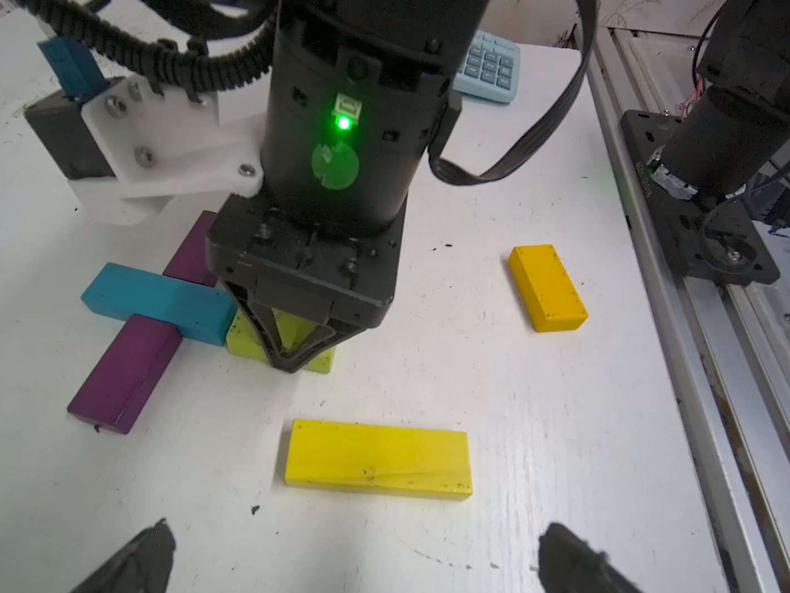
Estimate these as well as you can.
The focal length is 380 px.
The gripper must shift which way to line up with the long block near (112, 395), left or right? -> Left.
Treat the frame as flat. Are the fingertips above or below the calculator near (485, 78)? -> Below.
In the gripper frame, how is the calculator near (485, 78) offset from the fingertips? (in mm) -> Right by 134 millimetres, then up by 130 millimetres, then forward by 388 millimetres.
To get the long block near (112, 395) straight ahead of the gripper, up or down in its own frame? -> Down.
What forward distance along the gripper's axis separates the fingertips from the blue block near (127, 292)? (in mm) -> 153 millimetres.
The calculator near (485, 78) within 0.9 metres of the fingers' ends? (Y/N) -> Y.
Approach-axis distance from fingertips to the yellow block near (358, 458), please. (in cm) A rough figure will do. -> 8 centimetres.
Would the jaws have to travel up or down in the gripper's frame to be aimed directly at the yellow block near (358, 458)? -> Down.
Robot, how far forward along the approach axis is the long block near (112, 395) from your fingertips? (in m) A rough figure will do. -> 0.10 metres.
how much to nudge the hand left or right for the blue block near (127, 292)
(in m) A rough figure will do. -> Left by 0.14 metres.
